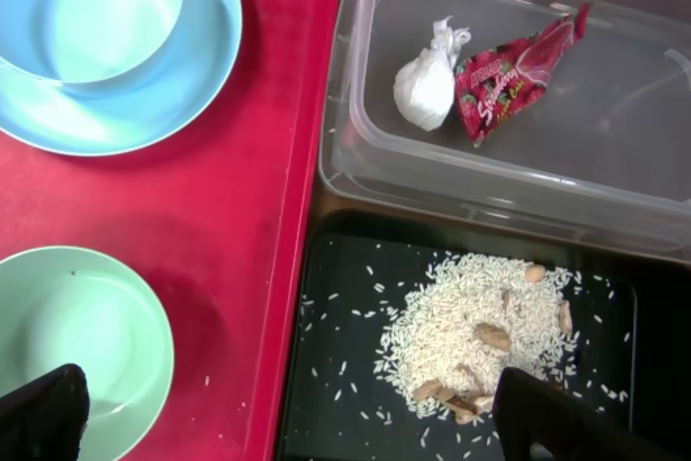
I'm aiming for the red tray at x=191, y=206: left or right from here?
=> Left for the red tray at x=191, y=206.
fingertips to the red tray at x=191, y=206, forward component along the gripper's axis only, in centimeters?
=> 19.0 cm more.
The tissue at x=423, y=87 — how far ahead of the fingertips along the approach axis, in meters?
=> Roughly 0.209 m ahead of the tips.
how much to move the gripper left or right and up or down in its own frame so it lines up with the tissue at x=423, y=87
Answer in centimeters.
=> Aligning the claw with the tissue at x=423, y=87 in the tool frame takes 8.2 cm right and 4.3 cm up.
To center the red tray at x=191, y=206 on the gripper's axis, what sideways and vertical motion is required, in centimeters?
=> In the end effector's frame, pointing the fingers straight at the red tray at x=191, y=206 calls for a shift of 6.6 cm left and 3.1 cm down.
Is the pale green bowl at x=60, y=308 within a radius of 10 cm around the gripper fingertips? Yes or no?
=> No.
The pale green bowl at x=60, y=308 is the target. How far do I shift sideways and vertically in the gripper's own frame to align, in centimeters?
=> Move the gripper 14.2 cm left and 8.1 cm down.
